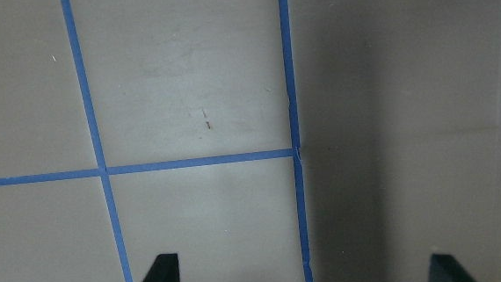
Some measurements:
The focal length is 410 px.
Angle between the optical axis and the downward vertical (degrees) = 18
